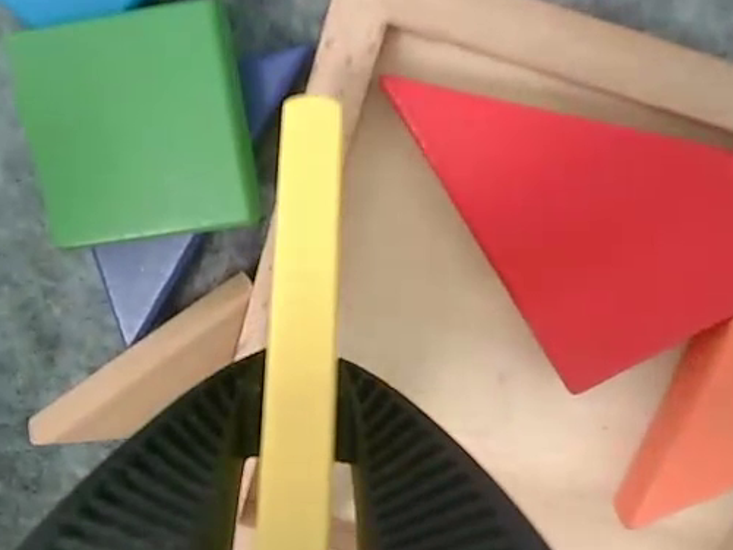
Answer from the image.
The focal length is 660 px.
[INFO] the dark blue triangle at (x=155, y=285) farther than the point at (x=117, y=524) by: 39 mm
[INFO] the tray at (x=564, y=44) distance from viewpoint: 108 mm
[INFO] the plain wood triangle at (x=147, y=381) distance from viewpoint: 123 mm
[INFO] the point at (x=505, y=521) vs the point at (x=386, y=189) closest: the point at (x=505, y=521)
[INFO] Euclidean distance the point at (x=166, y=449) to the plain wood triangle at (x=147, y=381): 31 mm
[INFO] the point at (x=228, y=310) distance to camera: 124 mm
